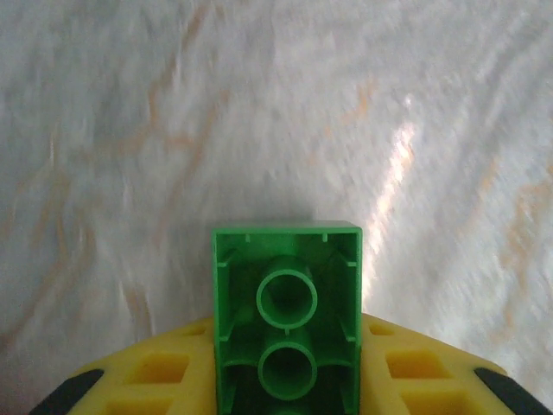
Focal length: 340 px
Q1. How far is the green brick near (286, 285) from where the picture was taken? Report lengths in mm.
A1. Around 86 mm.

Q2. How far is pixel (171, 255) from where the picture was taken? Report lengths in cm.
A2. 9.7 cm or so.

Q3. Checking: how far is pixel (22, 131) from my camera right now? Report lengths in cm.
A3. Close to 8.9 cm.

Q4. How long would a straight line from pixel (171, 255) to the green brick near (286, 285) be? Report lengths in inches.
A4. Looks like 1.4 in.

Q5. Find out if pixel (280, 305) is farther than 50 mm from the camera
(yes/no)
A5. Yes

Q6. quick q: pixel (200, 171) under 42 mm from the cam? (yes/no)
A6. No

